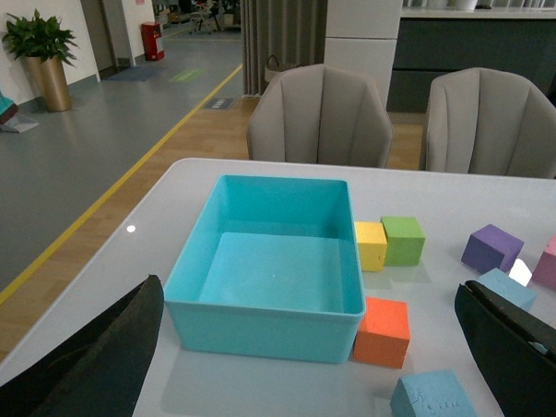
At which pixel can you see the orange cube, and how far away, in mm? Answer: <384, 329>, 435 millimetres
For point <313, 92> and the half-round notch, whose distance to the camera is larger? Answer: I can't spot any half-round notch.
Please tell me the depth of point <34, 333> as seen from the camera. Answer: 501 millimetres.
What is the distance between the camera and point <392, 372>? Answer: 455 millimetres.
